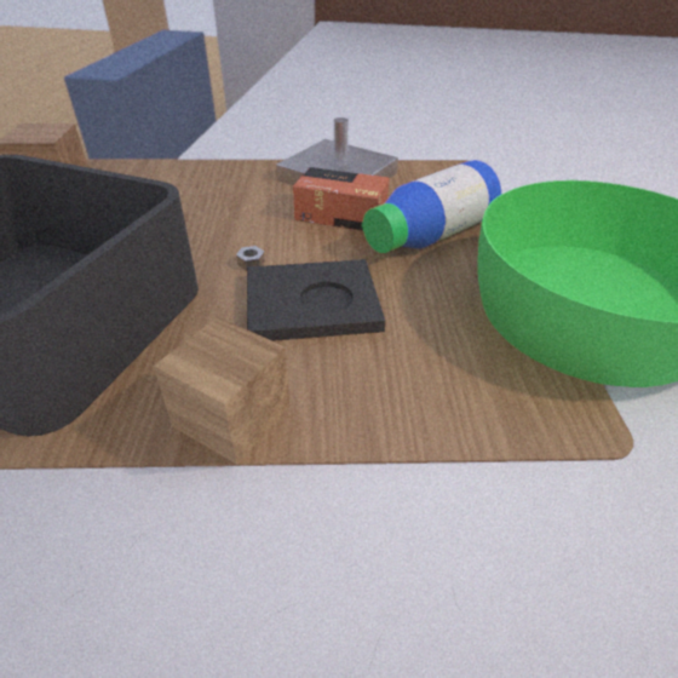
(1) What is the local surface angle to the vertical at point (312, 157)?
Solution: Roughly 90°.
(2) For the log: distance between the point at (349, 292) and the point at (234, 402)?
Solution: Roughly 12.9 centimetres.
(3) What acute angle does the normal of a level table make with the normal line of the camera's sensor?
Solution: Roughly 49°.
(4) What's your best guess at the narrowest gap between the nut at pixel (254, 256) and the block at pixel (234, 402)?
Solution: Roughly 9.8 centimetres.
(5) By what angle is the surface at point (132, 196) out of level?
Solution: Roughly 90°.
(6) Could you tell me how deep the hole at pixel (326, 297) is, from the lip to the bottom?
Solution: Roughly 0.4 centimetres.
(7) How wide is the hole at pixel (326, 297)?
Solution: Roughly 3.2 centimetres.
